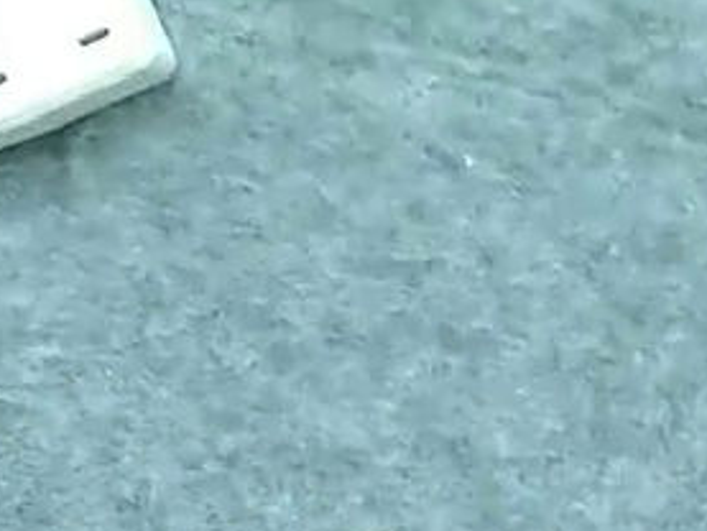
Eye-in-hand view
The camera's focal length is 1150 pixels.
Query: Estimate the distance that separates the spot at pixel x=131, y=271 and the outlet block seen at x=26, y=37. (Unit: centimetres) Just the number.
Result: 5.2
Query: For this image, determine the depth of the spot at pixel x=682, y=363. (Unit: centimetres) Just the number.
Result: 25.0
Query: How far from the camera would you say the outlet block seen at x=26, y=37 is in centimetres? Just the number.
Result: 23.3
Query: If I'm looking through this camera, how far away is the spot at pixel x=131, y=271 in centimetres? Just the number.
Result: 25.6
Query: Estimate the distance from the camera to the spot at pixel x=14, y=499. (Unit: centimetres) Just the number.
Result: 26.2
